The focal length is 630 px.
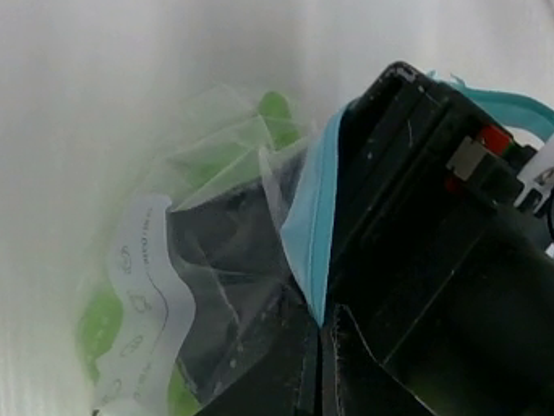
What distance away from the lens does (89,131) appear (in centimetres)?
24.9

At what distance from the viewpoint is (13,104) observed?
237mm

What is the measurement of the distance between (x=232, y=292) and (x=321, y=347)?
7.5 centimetres

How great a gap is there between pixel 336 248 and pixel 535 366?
0.188ft

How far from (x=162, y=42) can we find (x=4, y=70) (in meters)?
0.062

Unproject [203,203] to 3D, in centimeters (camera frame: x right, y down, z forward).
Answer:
(-2.3, -0.1, 20.1)

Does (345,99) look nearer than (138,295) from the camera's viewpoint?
No

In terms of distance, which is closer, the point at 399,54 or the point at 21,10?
the point at 21,10

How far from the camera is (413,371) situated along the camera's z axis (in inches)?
6.51

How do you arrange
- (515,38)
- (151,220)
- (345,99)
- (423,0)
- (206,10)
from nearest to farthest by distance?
(151,220) → (206,10) → (345,99) → (423,0) → (515,38)

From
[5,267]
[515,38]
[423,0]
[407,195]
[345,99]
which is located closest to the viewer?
[407,195]

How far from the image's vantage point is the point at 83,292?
246mm

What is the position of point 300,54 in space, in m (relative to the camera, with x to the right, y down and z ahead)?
(0.011, -0.070, 0.295)

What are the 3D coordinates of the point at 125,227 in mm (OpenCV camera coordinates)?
(-52, 7, 221)

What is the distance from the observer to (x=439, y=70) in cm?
33.6

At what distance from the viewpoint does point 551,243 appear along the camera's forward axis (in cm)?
17.9

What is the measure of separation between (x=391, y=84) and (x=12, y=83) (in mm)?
147

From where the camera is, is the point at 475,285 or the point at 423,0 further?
the point at 423,0

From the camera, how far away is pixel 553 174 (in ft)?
0.542

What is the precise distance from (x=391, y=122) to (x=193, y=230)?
0.076 metres

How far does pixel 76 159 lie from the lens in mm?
247

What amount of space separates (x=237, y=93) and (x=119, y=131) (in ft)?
0.180

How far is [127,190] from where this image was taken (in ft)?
0.837
